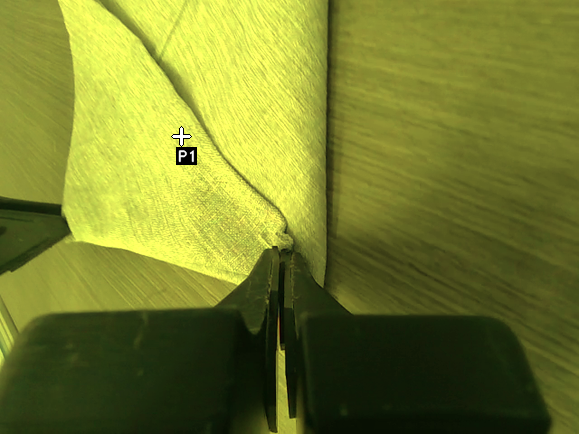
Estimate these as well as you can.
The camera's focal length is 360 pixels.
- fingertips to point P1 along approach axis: 6.9 cm.
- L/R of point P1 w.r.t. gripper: Left.
